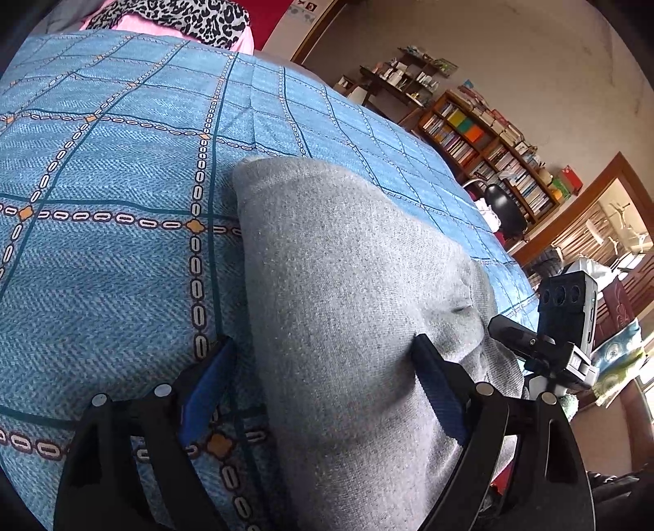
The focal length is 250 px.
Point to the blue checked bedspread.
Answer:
(102,163)

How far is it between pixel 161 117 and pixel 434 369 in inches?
11.90

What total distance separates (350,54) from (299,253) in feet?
14.698

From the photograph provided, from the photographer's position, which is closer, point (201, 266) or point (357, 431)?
point (357, 431)

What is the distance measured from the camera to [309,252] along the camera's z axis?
0.099 m

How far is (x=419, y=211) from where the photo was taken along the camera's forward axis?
409 mm

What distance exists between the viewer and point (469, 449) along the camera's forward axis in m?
0.045

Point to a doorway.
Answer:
(604, 228)

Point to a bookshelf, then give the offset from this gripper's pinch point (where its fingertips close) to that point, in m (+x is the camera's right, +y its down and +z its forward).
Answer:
(490, 150), offset (1.498, -1.111, 1.584)

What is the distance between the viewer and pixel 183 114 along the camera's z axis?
0.207 meters

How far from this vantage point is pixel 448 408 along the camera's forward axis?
6.9cm

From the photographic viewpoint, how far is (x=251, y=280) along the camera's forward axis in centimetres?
10.3

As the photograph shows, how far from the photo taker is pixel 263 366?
0.286 ft

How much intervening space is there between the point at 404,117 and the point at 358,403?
2.823 meters

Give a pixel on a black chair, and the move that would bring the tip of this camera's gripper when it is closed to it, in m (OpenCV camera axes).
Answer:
(507, 213), offset (1.307, -0.445, 1.286)

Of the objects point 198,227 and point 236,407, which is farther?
point 198,227

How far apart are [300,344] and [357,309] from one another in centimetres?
2.5

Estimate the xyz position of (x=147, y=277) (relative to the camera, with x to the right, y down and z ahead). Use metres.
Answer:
(-0.089, 0.003, 0.105)

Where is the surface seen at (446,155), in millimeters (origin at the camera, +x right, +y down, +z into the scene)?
(1215, -1134, 2096)

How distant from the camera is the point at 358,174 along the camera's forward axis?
0.355 metres

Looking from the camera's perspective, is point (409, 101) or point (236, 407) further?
point (409, 101)
